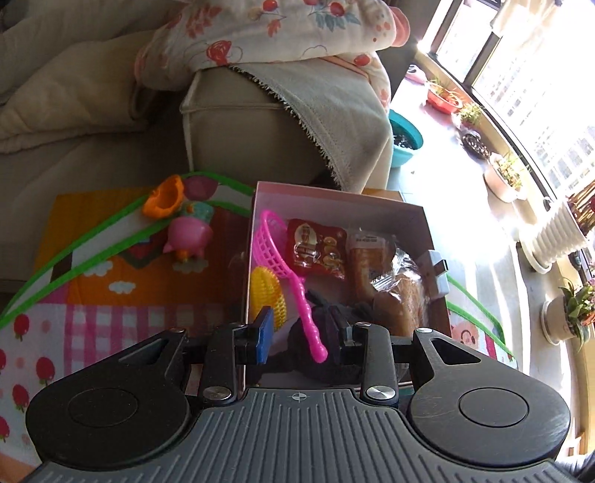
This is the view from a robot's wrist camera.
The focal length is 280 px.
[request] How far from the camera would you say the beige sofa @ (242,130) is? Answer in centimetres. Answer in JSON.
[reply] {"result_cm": 29.1}
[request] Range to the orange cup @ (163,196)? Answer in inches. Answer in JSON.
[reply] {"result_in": 11.8}
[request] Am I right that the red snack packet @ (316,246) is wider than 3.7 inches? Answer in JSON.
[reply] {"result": false}
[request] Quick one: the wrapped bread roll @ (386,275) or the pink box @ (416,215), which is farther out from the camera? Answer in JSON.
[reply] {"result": "pink box"}
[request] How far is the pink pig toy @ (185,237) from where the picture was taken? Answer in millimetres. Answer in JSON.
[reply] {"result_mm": 271}
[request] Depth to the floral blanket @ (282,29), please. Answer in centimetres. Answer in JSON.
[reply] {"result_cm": 26.2}
